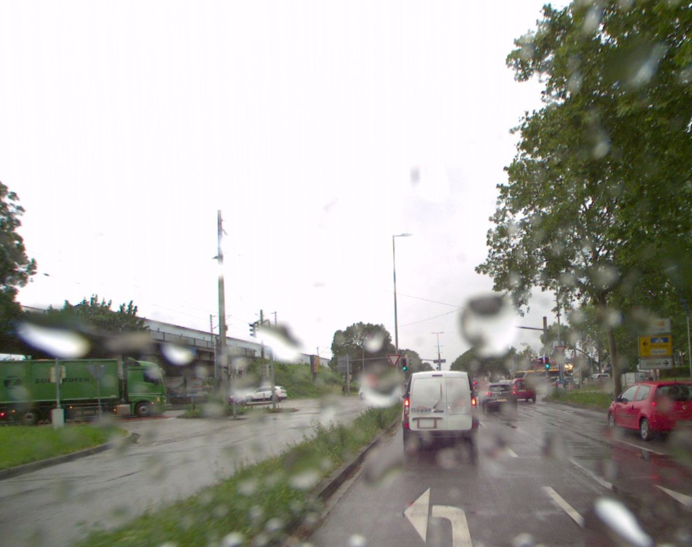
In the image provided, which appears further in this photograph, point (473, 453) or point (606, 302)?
point (606, 302)

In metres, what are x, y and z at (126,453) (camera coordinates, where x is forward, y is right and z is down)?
(15.51, -6.34, 5.26)

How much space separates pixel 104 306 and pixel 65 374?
48.9 meters

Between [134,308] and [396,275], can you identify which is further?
[134,308]

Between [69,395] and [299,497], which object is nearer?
[299,497]

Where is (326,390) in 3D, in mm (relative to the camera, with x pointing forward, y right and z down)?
(77504, -2576, 17516)

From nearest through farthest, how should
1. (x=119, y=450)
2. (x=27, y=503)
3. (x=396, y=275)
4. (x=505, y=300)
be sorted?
(x=27, y=503)
(x=119, y=450)
(x=505, y=300)
(x=396, y=275)

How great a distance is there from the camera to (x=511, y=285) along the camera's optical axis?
95.6ft

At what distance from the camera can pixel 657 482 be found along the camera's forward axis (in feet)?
20.9

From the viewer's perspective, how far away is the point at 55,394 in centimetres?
3307

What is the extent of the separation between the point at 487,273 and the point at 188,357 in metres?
41.5

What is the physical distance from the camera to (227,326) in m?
34.5

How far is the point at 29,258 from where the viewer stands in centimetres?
1788

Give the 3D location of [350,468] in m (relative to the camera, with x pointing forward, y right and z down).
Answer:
(8.31, 0.08, 3.22)

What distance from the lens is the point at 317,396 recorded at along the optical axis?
2862 inches

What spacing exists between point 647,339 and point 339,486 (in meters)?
19.1

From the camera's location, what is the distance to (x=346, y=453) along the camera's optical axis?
9092 millimetres

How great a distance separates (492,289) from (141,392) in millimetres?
23407

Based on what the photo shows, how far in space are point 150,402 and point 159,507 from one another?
1247 inches

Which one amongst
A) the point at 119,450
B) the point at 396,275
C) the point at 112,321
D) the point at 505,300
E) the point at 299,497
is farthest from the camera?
the point at 112,321

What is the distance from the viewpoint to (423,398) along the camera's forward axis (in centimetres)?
1072

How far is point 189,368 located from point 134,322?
20.5 meters

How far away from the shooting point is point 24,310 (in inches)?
606
